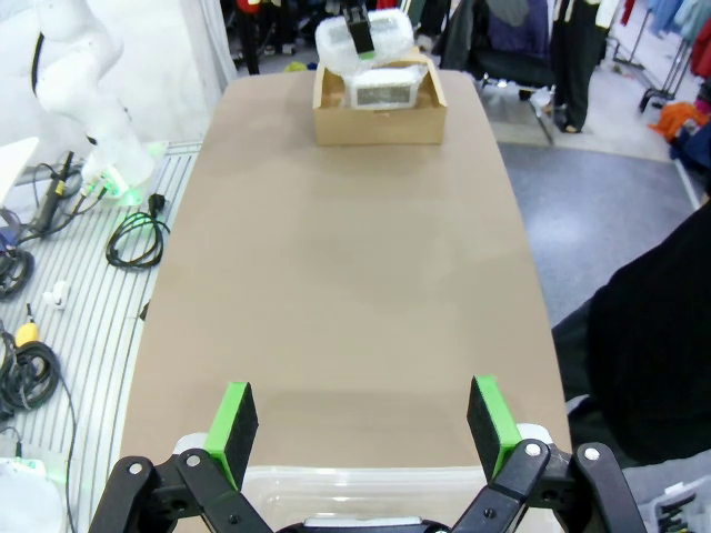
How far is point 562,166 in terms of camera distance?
206.4 cm

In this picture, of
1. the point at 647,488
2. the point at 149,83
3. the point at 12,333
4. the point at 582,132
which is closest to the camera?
the point at 12,333

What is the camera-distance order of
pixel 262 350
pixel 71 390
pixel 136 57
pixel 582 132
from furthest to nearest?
pixel 582 132 → pixel 136 57 → pixel 71 390 → pixel 262 350

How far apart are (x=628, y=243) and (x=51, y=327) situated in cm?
235.2

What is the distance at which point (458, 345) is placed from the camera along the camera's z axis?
0.53 metres

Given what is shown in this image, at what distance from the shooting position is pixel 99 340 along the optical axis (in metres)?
0.68

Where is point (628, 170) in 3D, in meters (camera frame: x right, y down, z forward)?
(1.704, -0.651, 2.081)

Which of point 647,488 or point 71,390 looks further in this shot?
point 647,488

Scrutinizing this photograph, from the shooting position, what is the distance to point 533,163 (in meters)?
2.06

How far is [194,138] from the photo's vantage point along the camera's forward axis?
79.08 inches

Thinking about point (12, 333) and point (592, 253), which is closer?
point (12, 333)

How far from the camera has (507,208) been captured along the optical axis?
656 millimetres

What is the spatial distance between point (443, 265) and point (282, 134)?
42.7 cm

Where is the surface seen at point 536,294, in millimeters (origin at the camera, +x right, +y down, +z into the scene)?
(268, 31, 565)

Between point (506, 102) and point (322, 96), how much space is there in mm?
2042

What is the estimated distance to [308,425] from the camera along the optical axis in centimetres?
47.2

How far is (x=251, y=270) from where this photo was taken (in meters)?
0.60

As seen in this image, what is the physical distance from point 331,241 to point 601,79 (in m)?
3.37

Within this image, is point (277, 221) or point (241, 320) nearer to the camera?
point (241, 320)

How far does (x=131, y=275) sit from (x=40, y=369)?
286 mm

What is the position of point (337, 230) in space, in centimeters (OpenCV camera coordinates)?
(-3.0, -6.9, 63.6)

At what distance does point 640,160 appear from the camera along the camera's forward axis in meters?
2.14

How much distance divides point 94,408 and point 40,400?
0.460 ft
